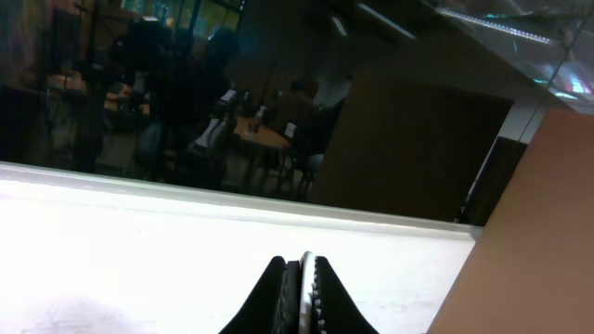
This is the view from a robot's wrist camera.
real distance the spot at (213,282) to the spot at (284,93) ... 36 cm.
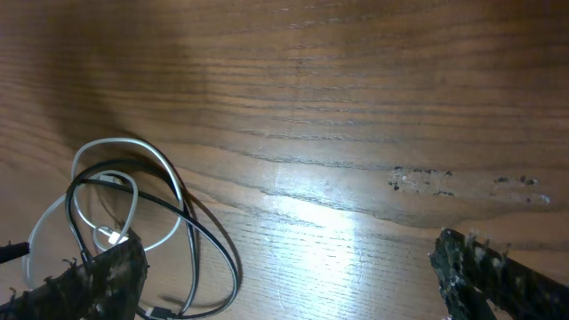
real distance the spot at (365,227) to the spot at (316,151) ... 6 cm.
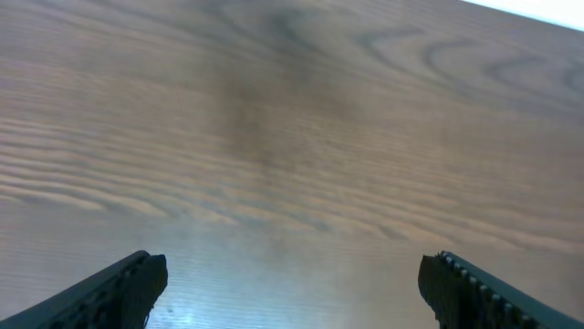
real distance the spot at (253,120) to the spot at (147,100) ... 12 cm.
